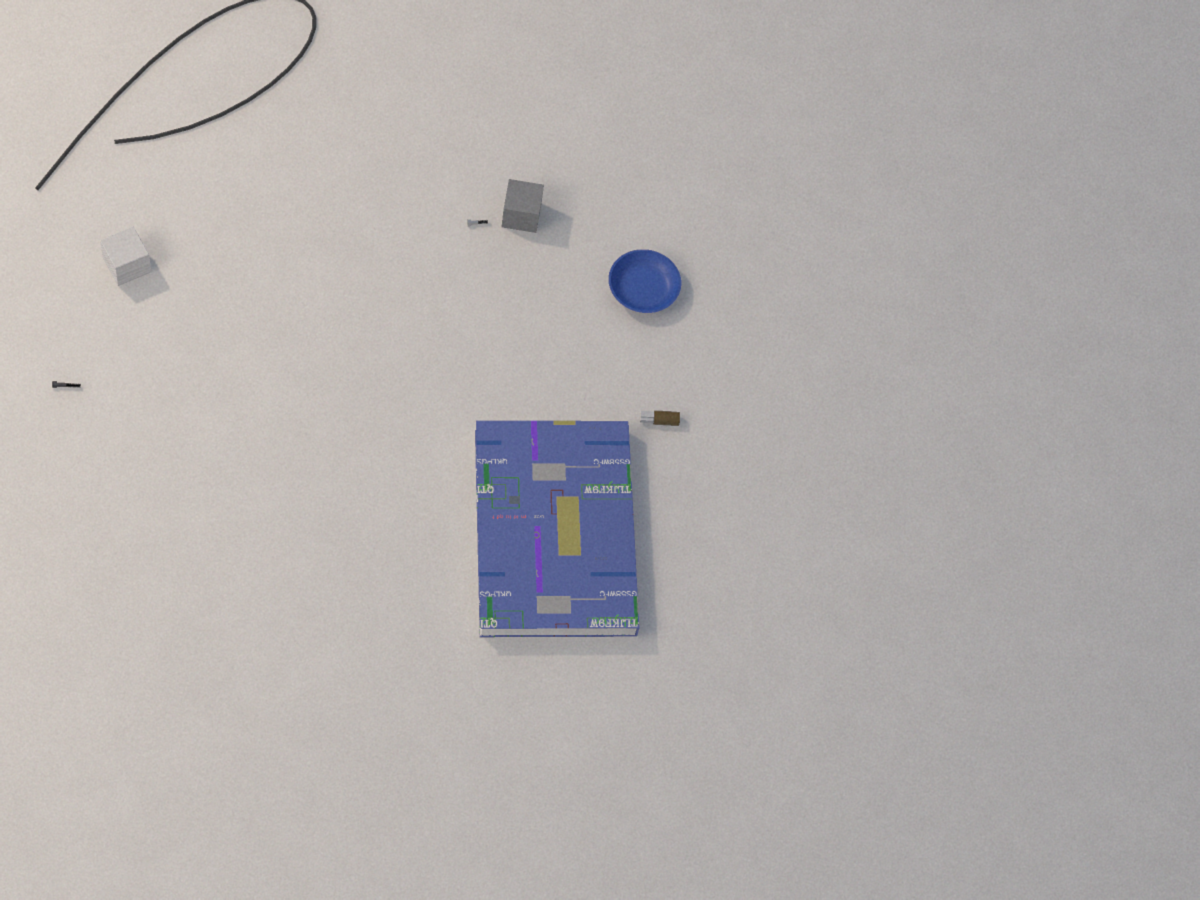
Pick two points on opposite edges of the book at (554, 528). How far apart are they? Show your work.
Actual size ~ 17.0 cm
Opposite edges: (477, 530), (633, 526)
Size in the image = sqrt((633 - 477)**2 + (530 - 526)**2) = 156 px
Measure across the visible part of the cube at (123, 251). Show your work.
Actual size ~ 5.4 cm
Opposite edges: (116, 233), (135, 278)
Size in the image = sqrt((135 - 116)**2 + (278 - 233)**2) = 49 px
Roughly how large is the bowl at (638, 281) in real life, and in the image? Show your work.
Actual size ~ 8.3 cm
Opposite edges: (608, 281), (680, 281)
Size in the image = 680 - 608 = 72 px
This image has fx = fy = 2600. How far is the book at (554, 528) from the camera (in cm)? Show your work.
Depth = focal length * actual size / size in the image = 2600 * 17.0 / 156 = 283.3 cm
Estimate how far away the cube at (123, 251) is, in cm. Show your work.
Depth = focal length * actual size / size in the image = 2600 * 5.4 / 49 = 286.5 cm
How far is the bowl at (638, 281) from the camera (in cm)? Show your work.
Depth = focal length * actual size / size in the image = 2600 * 8.3 / 72 = 299.7 cm
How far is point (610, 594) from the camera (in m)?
2.790
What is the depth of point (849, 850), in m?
2.712
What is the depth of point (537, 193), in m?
2.985
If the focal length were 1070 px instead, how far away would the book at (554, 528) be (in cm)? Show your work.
Depth = focal length * actual size / size in the image = 1070 * 17.0 / 156 = 116.6 cm
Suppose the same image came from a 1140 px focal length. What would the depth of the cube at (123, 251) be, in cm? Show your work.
Depth = focal length * actual size / size in the image = 1140 * 5.4 / 49 = 125.6 cm
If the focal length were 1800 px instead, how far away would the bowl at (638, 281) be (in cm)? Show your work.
Depth = focal length * actual size / size in the image = 1800 * 8.3 / 72 = 207.5 cm
